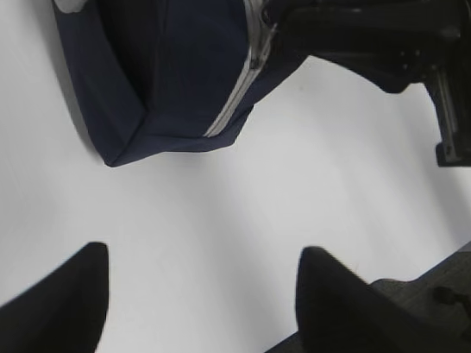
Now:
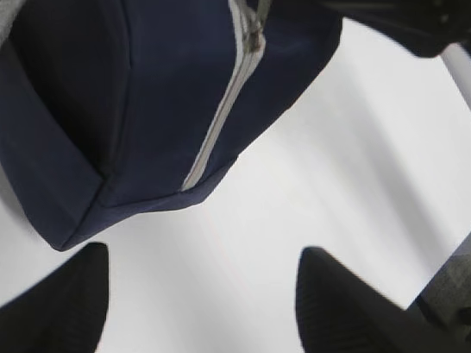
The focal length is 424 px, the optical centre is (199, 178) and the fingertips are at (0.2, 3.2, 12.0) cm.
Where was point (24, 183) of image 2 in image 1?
[93, 107]
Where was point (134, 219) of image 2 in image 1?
[172, 154]
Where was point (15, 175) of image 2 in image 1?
[87, 101]
